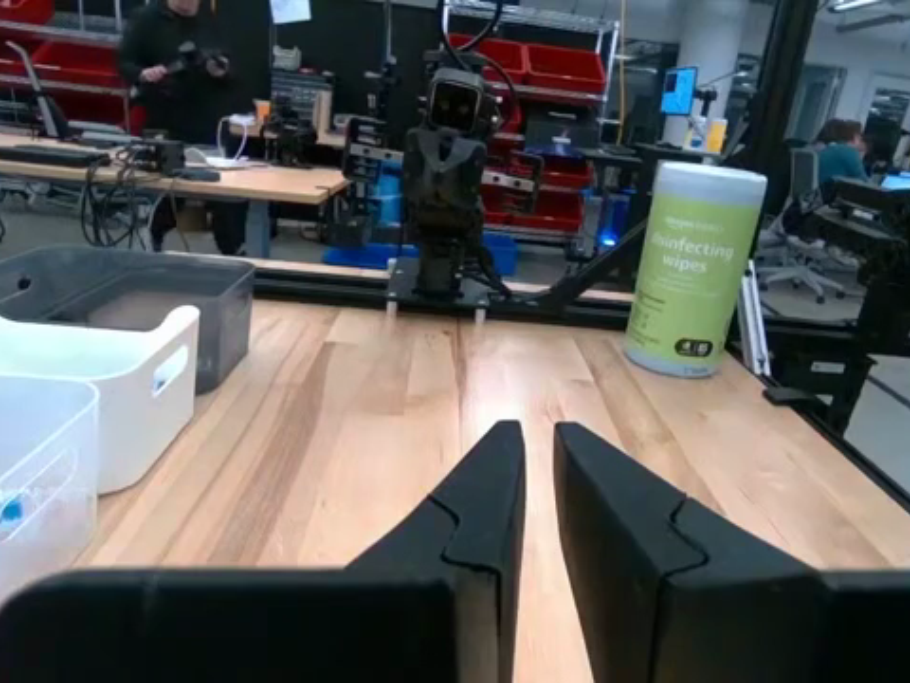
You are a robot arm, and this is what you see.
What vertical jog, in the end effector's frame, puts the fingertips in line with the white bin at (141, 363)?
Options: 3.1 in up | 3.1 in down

3.1 in down

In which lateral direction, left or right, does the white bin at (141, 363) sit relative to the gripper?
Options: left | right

left

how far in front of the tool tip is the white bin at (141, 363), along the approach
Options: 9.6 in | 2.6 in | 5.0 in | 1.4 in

9.6 in

